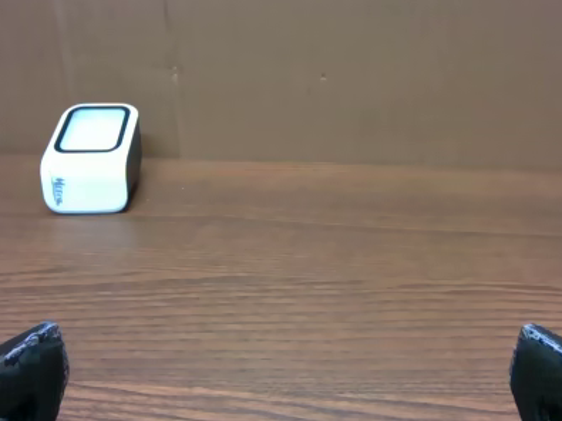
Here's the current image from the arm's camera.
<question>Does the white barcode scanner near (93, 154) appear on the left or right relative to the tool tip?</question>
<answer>left</answer>
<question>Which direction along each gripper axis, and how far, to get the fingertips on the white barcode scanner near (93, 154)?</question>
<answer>0.208 meters to the left, 0.107 meters down and 0.384 meters forward</answer>
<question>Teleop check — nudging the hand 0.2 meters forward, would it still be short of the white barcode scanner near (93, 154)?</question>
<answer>yes</answer>
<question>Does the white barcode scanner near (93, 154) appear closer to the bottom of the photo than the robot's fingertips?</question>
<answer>no</answer>
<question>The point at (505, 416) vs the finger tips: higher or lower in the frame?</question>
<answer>lower</answer>
